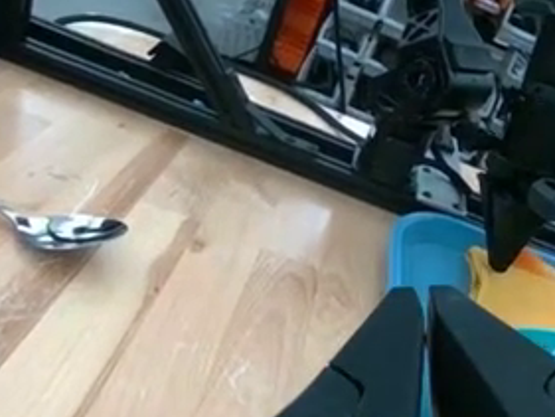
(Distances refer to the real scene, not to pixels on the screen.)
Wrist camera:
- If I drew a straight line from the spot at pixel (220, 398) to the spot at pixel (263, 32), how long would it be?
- 240 cm
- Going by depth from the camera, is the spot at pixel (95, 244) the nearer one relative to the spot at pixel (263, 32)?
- yes
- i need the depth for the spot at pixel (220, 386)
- 35 cm
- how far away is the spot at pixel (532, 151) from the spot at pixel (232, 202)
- 23 cm
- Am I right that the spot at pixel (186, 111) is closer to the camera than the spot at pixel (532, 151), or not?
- no
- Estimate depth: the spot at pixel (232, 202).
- 51 cm
